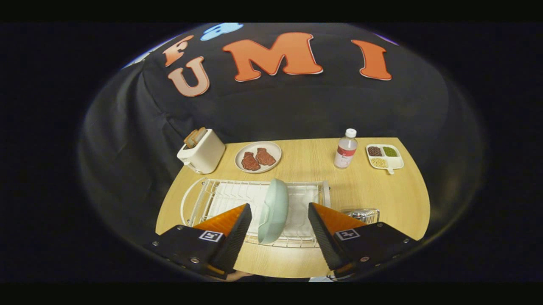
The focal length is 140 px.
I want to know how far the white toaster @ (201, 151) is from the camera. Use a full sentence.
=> From the viewpoint of this photo, the white toaster @ (201, 151) is 499 millimetres away.
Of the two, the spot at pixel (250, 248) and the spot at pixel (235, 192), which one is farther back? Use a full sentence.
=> Between the spot at pixel (250, 248) and the spot at pixel (235, 192), the one lying at greater depth is the spot at pixel (235, 192).
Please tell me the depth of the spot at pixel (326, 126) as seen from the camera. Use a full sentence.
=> The depth at the spot at pixel (326, 126) is 600 millimetres.
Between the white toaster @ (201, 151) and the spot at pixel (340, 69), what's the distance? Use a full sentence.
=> The distance separating the white toaster @ (201, 151) and the spot at pixel (340, 69) is roughly 650 millimetres.
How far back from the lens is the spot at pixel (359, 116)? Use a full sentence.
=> From the look of it, the spot at pixel (359, 116) is 520 millimetres from the camera.
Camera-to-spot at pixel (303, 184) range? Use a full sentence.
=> The range from the camera to the spot at pixel (303, 184) is 437 millimetres.
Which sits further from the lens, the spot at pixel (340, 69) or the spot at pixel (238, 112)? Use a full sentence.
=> Out of the spot at pixel (238, 112) and the spot at pixel (340, 69), the one further from the camera is the spot at pixel (238, 112).
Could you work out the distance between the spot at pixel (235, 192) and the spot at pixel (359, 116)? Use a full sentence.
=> Measured in 3D, the distance from the spot at pixel (235, 192) to the spot at pixel (359, 116) is 640 millimetres.
